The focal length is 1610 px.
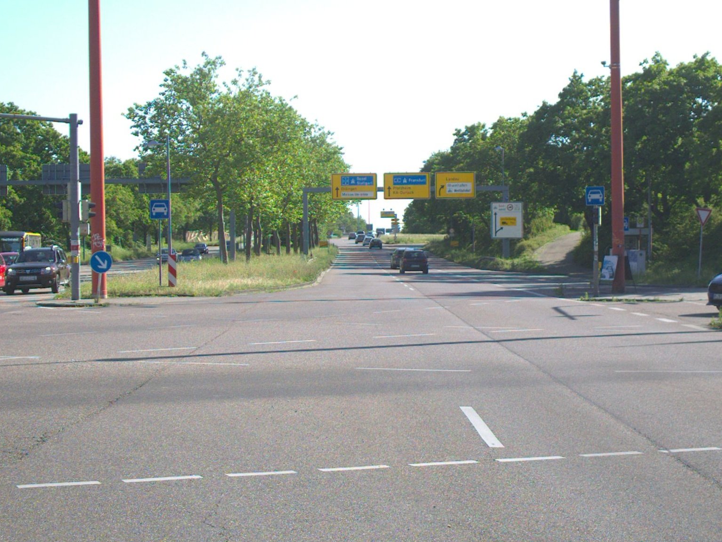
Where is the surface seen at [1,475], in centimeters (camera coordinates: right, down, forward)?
(-248, 140, 1104)

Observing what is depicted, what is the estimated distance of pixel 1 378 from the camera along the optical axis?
1881 cm

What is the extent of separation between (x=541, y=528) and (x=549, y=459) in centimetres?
308

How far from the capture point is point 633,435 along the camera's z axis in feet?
44.4

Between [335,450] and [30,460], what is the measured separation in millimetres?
2333

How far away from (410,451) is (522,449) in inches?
35.9

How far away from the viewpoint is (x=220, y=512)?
378 inches

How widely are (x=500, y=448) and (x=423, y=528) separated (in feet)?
12.0

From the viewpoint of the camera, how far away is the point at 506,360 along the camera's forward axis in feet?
70.5

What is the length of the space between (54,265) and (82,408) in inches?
1573

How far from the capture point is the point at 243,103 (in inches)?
3135

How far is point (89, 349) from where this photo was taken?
2416 centimetres

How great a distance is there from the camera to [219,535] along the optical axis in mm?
8839

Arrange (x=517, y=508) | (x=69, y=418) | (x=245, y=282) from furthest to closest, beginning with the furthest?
(x=245, y=282), (x=69, y=418), (x=517, y=508)

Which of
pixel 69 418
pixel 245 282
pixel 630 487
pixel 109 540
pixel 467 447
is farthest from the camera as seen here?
pixel 245 282

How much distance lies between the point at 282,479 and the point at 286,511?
1328 millimetres

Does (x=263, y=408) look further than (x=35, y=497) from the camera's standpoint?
Yes

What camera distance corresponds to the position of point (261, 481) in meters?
10.9

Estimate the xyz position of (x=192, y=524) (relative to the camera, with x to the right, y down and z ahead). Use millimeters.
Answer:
(-971, 1452, 9269)

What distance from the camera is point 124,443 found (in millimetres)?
12704

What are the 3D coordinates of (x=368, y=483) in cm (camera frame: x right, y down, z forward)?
(5, 142, 1079)

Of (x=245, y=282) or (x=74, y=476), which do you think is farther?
(x=245, y=282)

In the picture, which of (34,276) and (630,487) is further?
(34,276)
